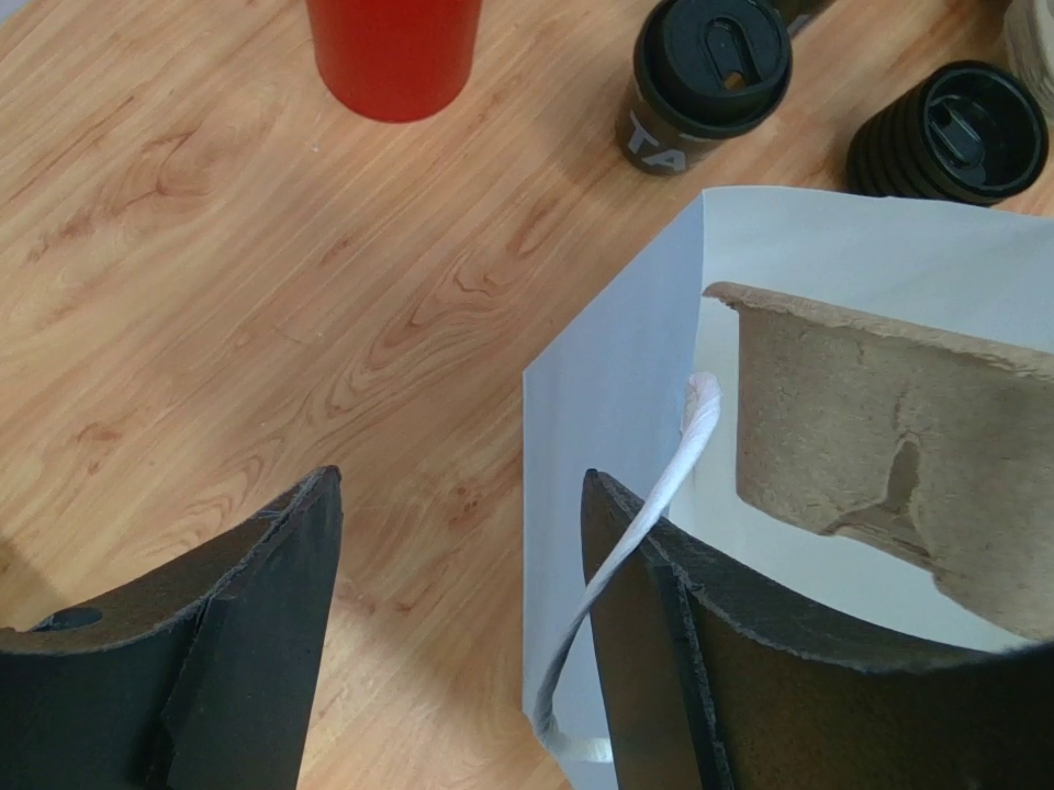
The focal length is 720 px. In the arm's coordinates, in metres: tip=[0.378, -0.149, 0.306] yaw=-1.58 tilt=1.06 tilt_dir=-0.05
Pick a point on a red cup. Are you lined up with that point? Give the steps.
Red cup: pixel (392, 45)
Where the gripper would land if lowered vertically: (429, 518)
Error right in the image: about -0.027 m
Error up in the image: about 0.256 m
Image right, in the arm's axes = (cos(yaw), sin(yaw)) = (cos(-1.58), sin(-1.58)) = (-0.009, -1.000)
Image up, in the arm's axes = (-sin(yaw), cos(yaw)) = (1.000, -0.009)
Move = error right * image right + error up * image up = -0.027 * (-0.009, -1.000) + 0.256 * (1.000, -0.009) = (0.256, 0.025) m
New position = tip + move = (0.378, -0.149) + (0.256, 0.025) = (0.634, -0.124) m
Length of the move = sqrt(0.256^2 + 0.025^2) = 0.257 m
Lined up (within 0.02 m)? 0.257 >= 0.02, so no
